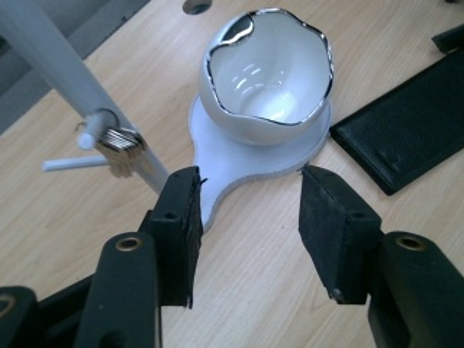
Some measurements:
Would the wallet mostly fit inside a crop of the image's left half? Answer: no
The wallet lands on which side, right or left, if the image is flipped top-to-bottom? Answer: right
